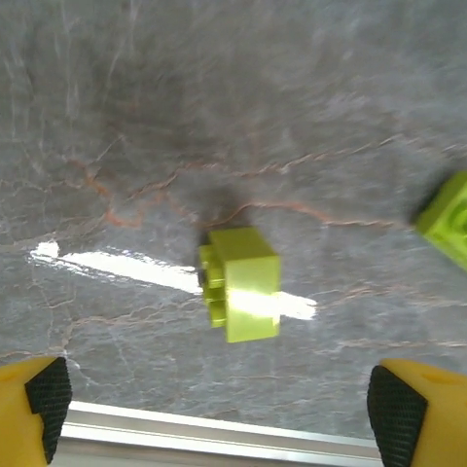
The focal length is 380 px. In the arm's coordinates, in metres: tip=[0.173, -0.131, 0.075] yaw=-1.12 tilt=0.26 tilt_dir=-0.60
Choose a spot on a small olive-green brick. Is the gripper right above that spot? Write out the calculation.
Small olive-green brick: pixel (238, 282)
Going straight down, the gripper lands at: (182, 268)
Offset right in the picture ~ 0.016 m
Offset up in the picture ~ 0.007 m (as if seen from straight overhead; perspective puts the point's pixel below the landing spot)
Picture right, in the arm's axes = (cos(yaw), sin(yaw)) = (cos(-1.12), sin(-1.12)) = (0.436, -0.900)
Picture up, in the arm's axes = (-sin(yaw), cos(yaw)) = (0.900, 0.436)
Move = offset right * picture right + offset up * picture up = 0.016 * (0.436, -0.900) + 0.007 * (0.900, 0.436) = (0.013, -0.011) m
New position = tip + move = (0.173, -0.131) + (0.013, -0.011) = (0.186, -0.142) m
Distance to move = sqrt(0.013**2 + (-0.011)**2) = 0.017 m
Lined up (within 0.02 m)? 0.017 < 0.02, so yes
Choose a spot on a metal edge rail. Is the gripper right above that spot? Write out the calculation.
Metal edge rail: pixel (200, 426)
Going straight down, the gripper lands at: (182, 268)
Offset right in the picture ~ 0.005 m
Offset up in the picture ~ -0.086 m
Picture right, in the arm's axes = (cos(yaw), sin(yaw)) = (cos(-1.12), sin(-1.12)) = (0.436, -0.900)
Picture up, in the arm's axes = (-sin(yaw), cos(yaw)) = (0.900, 0.436)
Move = offset right * picture right + offset up * picture up = 0.005 * (0.436, -0.900) + (-0.086) * (0.900, 0.436) = (-0.075, -0.042) m
New position = tip + move = (0.173, -0.131) + (-0.075, -0.042) = (0.098, -0.173) m
Distance to move = sqrt((-0.075)**2 + (-0.042)**2) = 0.086 m
Lined up (within 0.02 m)? 0.086 >= 0.02, so no
